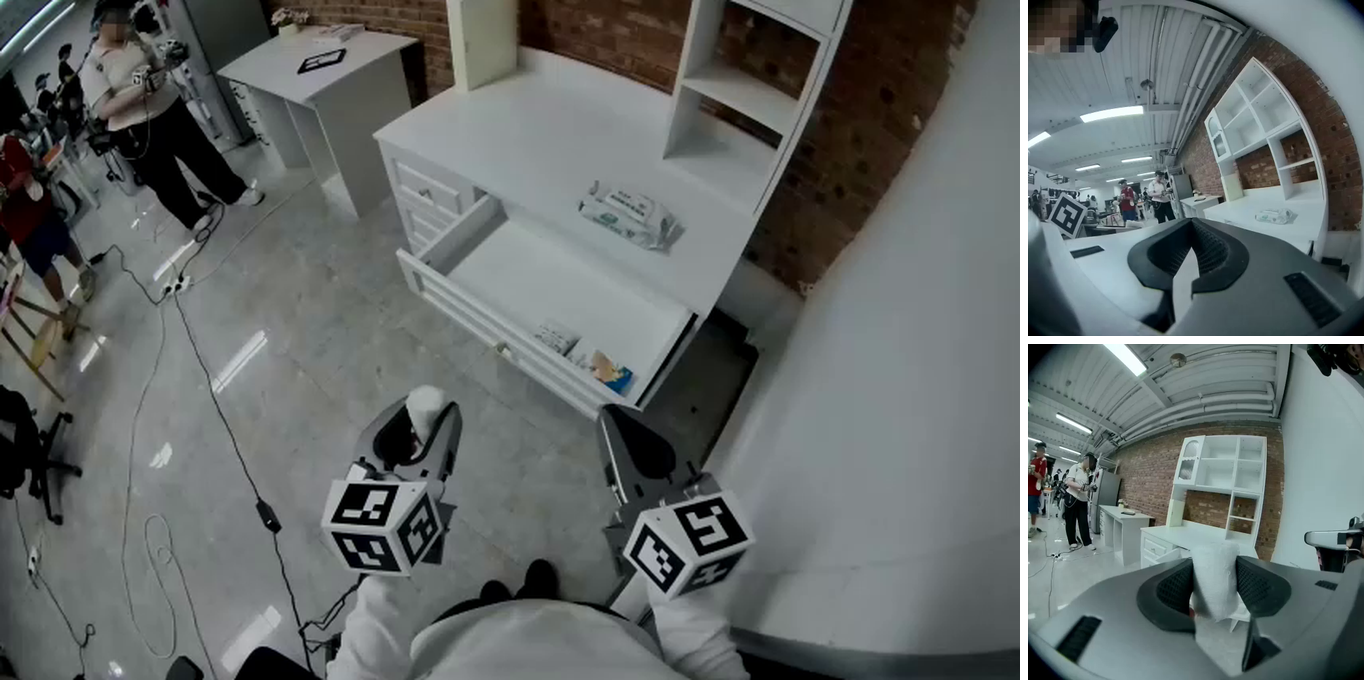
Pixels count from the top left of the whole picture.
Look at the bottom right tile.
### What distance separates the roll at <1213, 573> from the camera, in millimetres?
82 millimetres

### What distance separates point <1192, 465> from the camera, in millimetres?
1063 millimetres

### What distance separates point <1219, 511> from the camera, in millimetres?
1229 millimetres

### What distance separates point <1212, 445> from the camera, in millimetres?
1141 millimetres

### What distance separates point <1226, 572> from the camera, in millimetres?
82 millimetres

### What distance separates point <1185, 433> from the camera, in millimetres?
1506 millimetres

